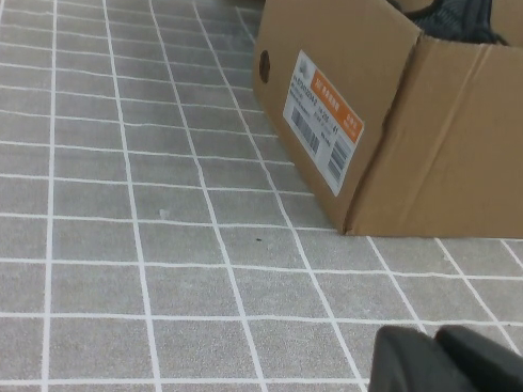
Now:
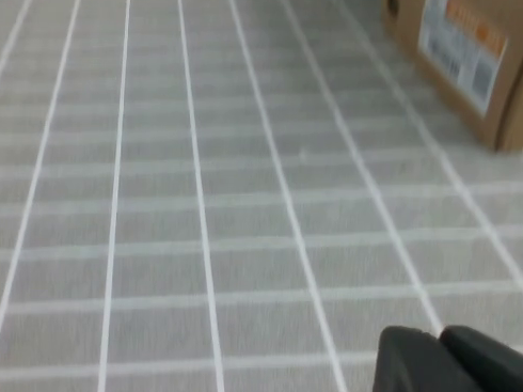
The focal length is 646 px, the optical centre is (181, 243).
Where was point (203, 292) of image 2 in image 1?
[37, 368]
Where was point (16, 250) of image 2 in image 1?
out of view
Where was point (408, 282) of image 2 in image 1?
[251, 372]
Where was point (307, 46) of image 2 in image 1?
[179, 98]
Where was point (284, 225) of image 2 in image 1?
[135, 296]
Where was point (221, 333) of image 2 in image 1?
out of view
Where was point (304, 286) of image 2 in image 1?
[147, 371]
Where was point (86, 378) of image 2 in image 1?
out of view
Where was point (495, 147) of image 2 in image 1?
[344, 231]
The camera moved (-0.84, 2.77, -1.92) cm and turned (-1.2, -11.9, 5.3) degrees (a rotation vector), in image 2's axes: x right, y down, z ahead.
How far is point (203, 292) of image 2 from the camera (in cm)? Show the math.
Match in image 1: (37, 368)
Lens distortion: small
Without the rotation = (37, 368) rotated by (1.2, 11.9, -5.3) degrees = (185, 358)
Parallax in y = 358 - 292 = 66 px
Pixels from centre = 358 - 243 = 115 px
Depth = (focal length * move down - pixels from centre * move ahead) / parallax = (646 * 2.77 - 115 * (-1.92)) / 66 = (1789.42 - (-220.8)) / 66 = 2010.22 / 66 = 30.5 cm
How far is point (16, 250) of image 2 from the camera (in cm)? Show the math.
Match in image 1: out of view, so can't triangulate
Estimated depth ≈ 33.6 cm
